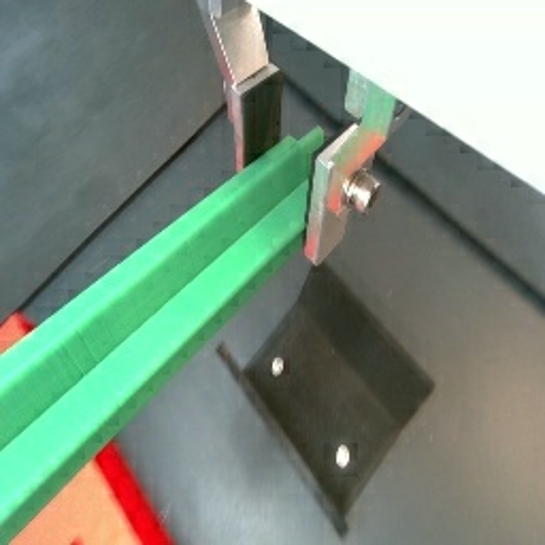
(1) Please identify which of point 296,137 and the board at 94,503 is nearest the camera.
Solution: the board at 94,503
